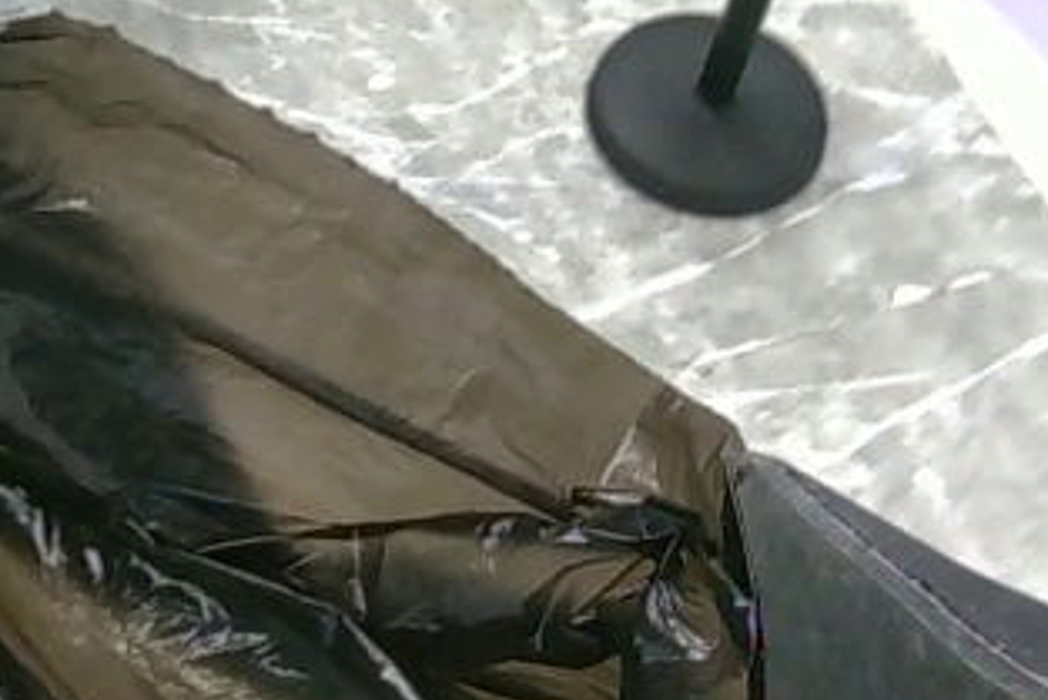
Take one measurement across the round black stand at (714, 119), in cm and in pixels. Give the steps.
Actual size ≈ 10.6 cm
Edge pixels: (595, 80), (820, 155)
Size in the image = √((820 - 595)² + (155 - 80)²) = 237 px
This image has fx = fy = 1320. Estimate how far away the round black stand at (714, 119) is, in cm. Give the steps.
Depth = focal length · actual size / size in the image = 1320 · 10.6 / 237 = 59.0 cm
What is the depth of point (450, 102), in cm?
60.8
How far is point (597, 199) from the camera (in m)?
0.584
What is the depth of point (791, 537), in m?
0.128
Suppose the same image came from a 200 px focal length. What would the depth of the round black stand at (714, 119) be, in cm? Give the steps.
Depth = focal length · actual size / size in the image = 200 · 10.6 / 237 = 8.9 cm
